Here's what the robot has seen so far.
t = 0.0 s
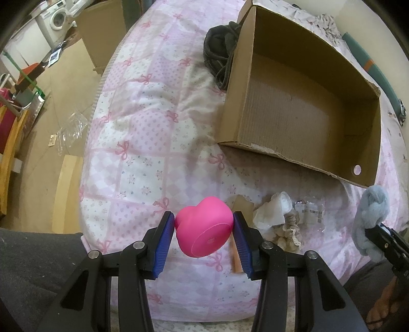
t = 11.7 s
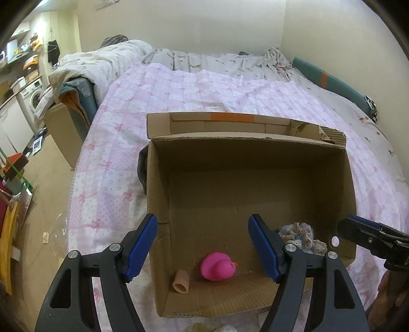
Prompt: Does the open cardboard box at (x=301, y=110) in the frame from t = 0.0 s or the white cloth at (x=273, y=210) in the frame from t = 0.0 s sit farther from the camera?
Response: the open cardboard box

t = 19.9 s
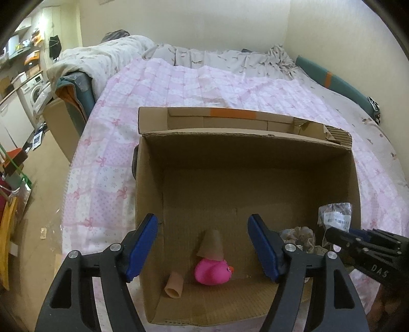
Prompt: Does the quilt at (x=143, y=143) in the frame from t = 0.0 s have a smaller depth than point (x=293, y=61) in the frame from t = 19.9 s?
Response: yes

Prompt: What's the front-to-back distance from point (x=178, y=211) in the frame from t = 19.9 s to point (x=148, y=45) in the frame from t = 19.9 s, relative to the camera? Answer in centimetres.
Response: 53.9 cm

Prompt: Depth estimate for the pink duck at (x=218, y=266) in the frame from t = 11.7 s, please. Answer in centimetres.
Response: 17.9 cm

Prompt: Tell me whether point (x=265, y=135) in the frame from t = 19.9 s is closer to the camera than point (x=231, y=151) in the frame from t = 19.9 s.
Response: yes

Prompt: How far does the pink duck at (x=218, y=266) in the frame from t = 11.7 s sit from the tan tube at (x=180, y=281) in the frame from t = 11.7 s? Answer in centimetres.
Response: 5.3 cm

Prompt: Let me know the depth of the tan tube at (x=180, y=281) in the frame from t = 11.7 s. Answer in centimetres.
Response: 16.4 cm

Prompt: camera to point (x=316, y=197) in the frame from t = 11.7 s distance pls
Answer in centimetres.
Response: 24.1 cm

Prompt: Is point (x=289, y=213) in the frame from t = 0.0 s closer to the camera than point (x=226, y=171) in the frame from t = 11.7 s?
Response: yes

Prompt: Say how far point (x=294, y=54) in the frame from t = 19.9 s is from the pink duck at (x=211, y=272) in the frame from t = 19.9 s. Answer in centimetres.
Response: 178.1 cm

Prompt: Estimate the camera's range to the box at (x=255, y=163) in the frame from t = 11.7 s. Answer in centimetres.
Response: 22.9 cm

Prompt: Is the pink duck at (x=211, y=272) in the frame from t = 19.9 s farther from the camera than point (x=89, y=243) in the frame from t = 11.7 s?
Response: no

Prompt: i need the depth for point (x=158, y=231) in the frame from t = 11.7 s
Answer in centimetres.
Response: 16.0 cm

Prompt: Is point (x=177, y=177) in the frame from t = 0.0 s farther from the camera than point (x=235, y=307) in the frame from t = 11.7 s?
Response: yes

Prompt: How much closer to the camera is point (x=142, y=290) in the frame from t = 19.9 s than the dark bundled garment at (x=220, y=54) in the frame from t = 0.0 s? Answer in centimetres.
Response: 12.4 cm

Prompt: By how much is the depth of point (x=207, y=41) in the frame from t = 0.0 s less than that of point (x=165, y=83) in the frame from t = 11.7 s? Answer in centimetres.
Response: 38.2 cm

